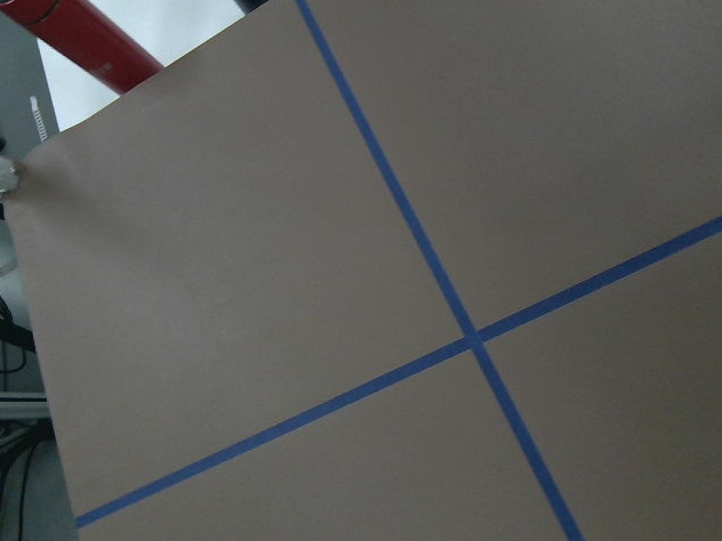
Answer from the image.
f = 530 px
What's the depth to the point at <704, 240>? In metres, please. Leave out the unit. 0.37
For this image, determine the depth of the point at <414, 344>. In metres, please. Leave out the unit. 0.42
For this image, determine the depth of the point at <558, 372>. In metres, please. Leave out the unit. 0.38
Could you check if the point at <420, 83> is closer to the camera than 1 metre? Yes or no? Yes
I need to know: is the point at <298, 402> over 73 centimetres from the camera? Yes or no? No
